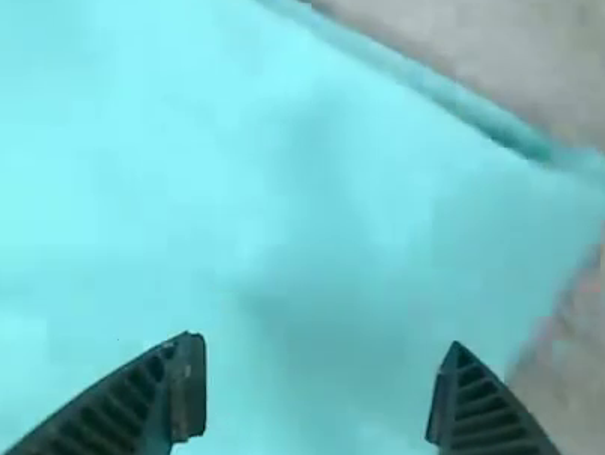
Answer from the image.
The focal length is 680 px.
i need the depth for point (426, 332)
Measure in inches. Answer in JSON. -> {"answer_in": 6.6}
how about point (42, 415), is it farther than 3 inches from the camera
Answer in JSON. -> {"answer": true}
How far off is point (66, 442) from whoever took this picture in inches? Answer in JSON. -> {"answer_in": 3.7}
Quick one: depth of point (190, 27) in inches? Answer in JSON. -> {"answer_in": 5.9}
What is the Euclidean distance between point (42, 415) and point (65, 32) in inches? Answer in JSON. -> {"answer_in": 3.5}
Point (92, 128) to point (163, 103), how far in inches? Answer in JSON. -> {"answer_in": 0.7}
